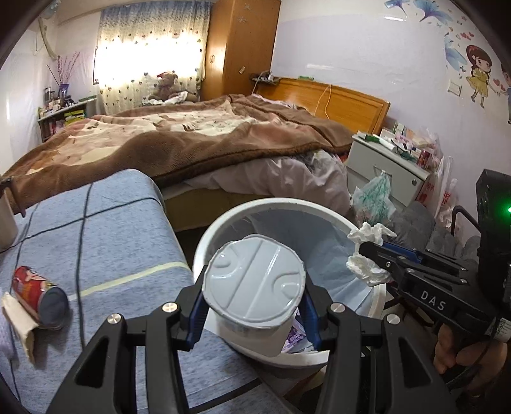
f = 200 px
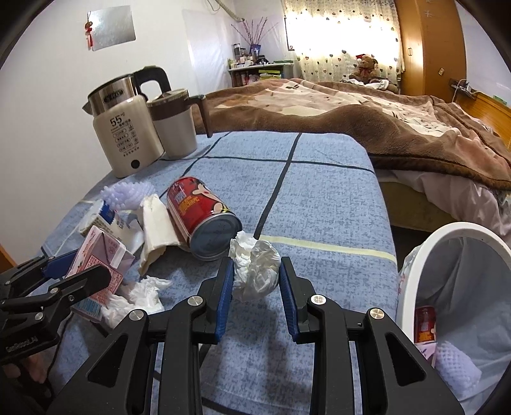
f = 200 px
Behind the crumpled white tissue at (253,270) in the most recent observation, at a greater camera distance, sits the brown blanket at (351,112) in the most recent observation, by 33.9 centimetres.
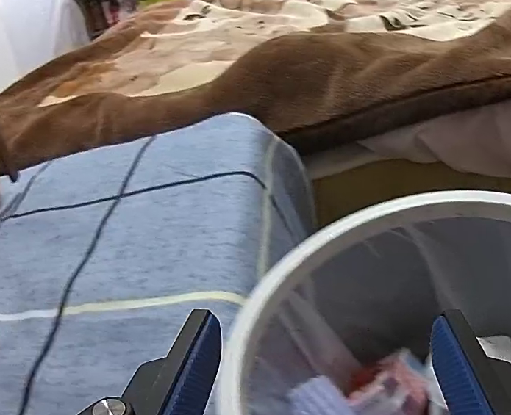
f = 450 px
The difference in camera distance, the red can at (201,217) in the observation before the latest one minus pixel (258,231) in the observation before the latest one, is -4.3 centimetres.
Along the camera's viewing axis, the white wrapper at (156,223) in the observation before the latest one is 17.5 centimetres out.
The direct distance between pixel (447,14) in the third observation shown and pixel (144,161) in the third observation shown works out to 82.1 centimetres.
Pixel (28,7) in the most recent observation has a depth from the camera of 192.8 centimetres.
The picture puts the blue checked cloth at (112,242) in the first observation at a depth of 21.6 centimetres.
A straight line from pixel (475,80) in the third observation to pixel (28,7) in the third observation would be 218.2 centimetres long.
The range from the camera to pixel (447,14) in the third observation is 92.5 centimetres.
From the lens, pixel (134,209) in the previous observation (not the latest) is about 18.7 centimetres away.
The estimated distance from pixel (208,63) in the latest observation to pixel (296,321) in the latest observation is 74.5 centimetres.
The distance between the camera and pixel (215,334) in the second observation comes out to 6.3 centimetres.
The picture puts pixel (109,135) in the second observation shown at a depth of 29.7 centimetres.
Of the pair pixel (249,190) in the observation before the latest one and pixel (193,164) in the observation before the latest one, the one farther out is pixel (193,164) in the observation before the latest one.
